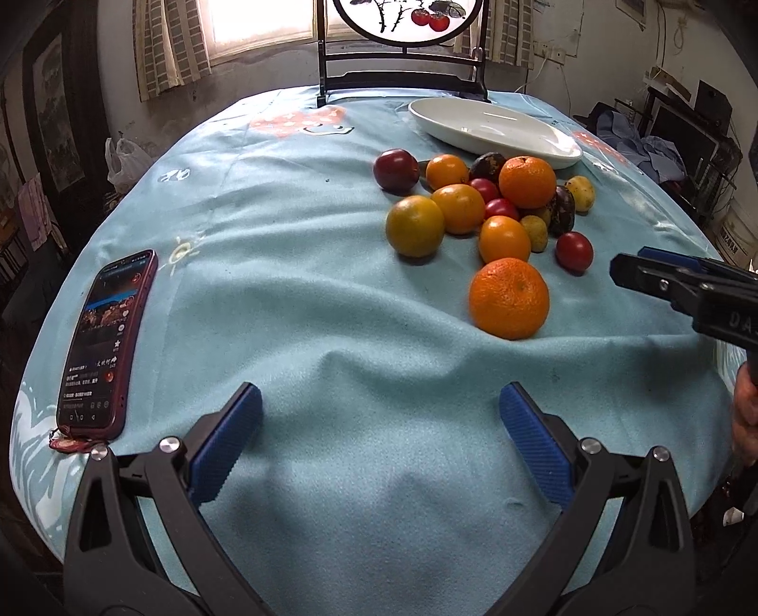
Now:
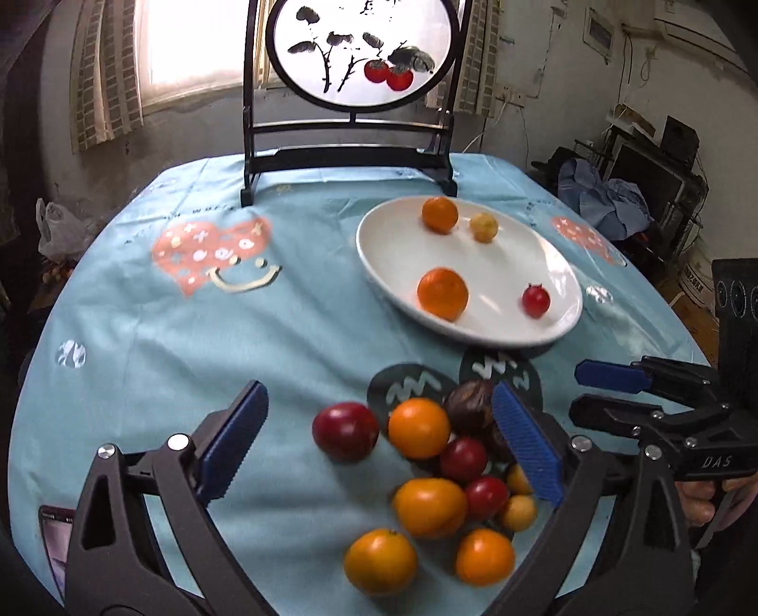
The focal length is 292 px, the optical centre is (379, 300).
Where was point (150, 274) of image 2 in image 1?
[249, 132]
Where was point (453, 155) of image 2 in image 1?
[493, 91]
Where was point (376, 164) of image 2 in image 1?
[425, 86]
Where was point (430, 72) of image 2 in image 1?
[462, 18]
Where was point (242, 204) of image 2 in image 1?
[318, 106]
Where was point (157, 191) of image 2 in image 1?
[241, 106]
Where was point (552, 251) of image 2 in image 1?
[563, 136]
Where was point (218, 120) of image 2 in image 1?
[282, 68]
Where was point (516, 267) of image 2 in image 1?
[533, 143]
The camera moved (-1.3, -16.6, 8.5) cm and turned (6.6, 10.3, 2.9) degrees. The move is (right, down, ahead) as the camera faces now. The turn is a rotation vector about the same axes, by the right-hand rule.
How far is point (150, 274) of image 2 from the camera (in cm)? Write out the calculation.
In image 1: (249, 132)
Lens distortion: too large to triangulate
Depth ≈ 24.4 cm
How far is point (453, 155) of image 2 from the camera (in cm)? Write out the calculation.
In image 1: (493, 91)
Lens distortion: too large to triangulate
Depth ≈ 66.8 cm
